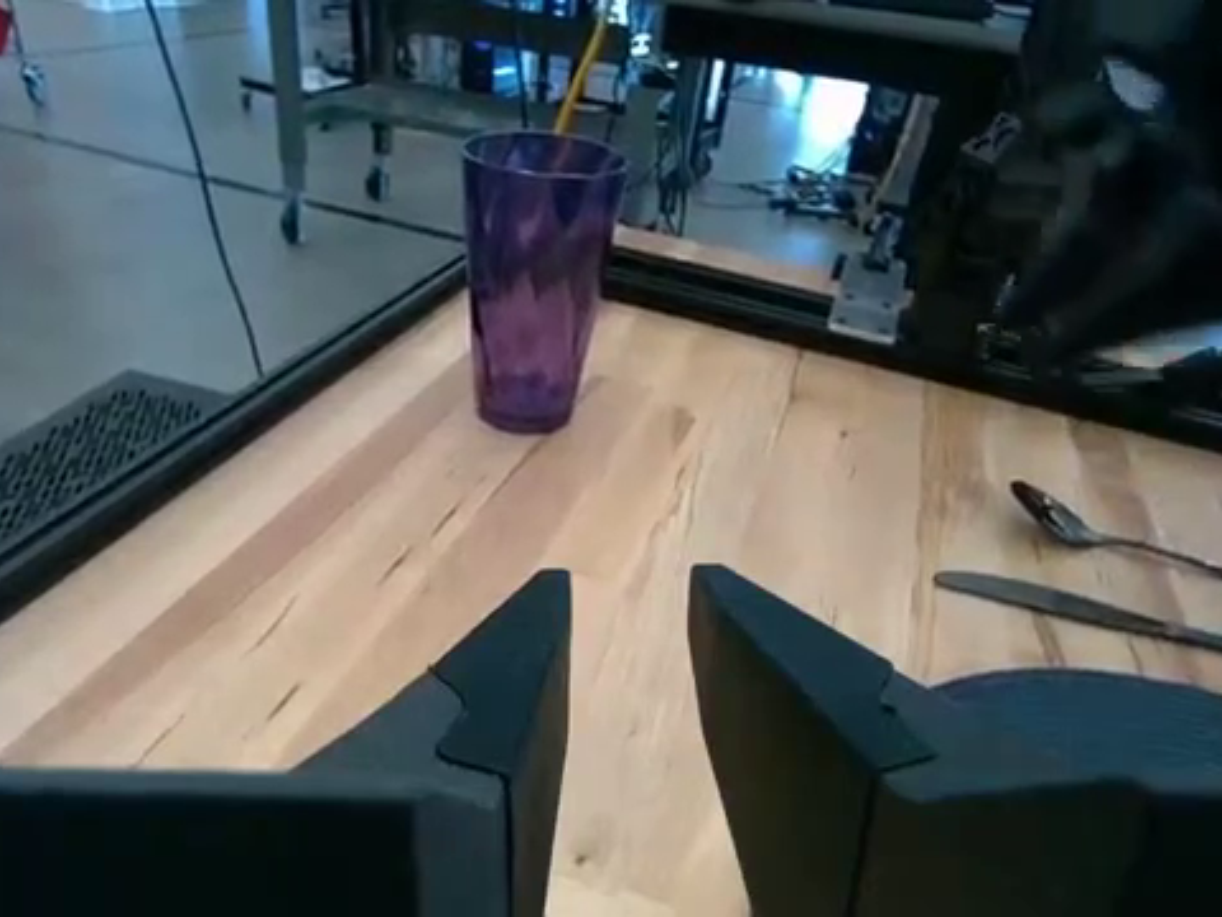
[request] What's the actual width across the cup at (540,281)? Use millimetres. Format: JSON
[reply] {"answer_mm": 71}
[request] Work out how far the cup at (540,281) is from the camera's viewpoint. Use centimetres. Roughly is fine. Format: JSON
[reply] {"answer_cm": 44}
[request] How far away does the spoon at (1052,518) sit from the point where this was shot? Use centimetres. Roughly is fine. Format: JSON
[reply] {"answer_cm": 46}
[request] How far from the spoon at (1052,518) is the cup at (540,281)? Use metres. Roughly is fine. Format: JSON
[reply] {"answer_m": 0.31}
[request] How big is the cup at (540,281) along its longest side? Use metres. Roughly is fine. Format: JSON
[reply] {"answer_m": 0.17}
